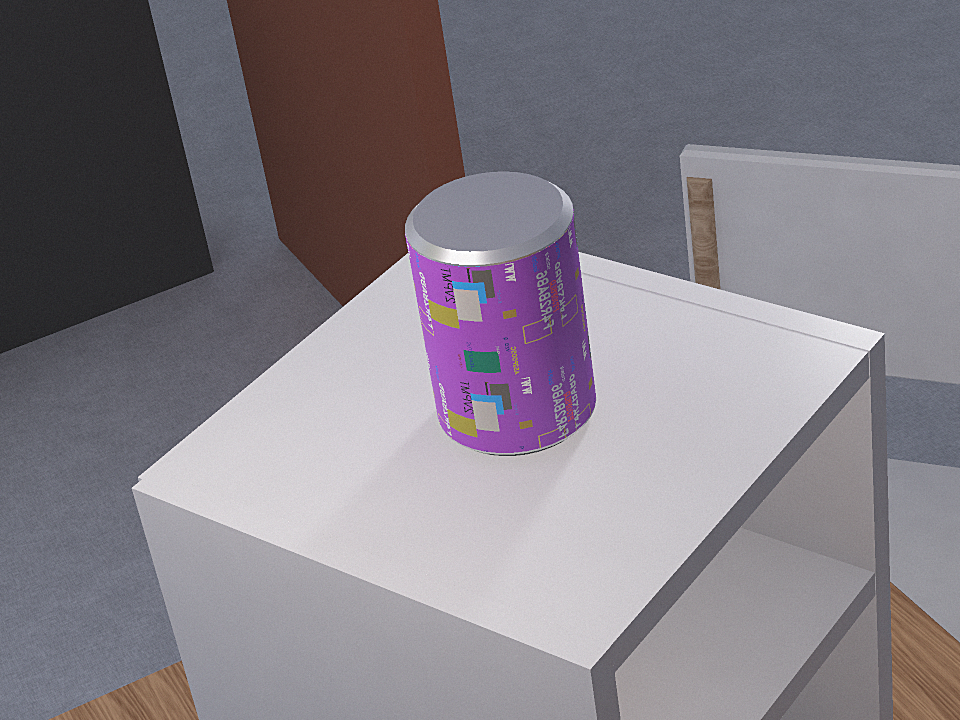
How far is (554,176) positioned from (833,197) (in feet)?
5.710

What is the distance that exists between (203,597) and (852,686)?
14.13 inches

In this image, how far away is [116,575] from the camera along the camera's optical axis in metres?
3.083

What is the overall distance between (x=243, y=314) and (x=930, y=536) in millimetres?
1678

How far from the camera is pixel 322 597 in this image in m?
0.907

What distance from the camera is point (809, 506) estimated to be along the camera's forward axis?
1.047 m

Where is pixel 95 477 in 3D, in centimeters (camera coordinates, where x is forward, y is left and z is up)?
(328.9, 61.0, -18.6)

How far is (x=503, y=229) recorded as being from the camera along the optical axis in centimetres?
88.6

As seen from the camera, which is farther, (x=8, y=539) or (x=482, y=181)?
(x=8, y=539)

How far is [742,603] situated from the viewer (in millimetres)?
1039

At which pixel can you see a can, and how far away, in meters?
[502, 312], 0.887 meters

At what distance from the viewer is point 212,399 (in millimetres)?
3423

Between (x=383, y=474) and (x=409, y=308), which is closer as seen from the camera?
(x=383, y=474)

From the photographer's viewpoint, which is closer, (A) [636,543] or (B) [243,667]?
(A) [636,543]

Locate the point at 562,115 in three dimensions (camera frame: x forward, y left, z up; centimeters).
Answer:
(405.8, -16.2, 47.9)

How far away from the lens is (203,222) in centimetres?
390.0

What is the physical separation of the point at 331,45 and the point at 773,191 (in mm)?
1121

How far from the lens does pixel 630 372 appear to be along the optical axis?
3.207 feet
